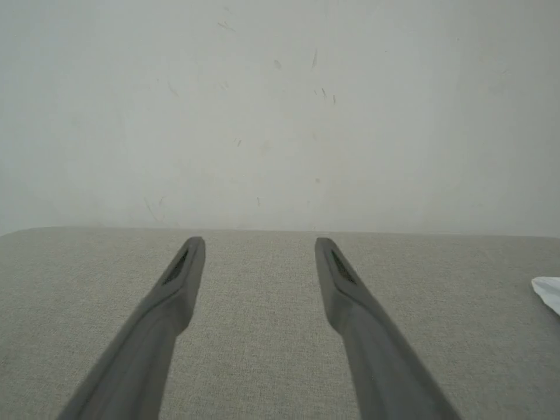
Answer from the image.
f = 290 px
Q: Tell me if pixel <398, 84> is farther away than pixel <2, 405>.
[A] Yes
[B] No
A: A
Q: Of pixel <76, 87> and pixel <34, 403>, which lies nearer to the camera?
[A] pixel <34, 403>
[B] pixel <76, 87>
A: A
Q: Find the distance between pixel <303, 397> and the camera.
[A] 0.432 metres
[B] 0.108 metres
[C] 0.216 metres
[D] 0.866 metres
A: C
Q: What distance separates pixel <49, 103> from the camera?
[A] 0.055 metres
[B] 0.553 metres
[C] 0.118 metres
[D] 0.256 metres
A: B
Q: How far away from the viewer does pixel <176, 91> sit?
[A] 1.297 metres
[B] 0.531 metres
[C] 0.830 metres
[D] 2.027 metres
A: B
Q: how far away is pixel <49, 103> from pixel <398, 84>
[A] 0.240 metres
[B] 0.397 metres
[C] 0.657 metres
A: C
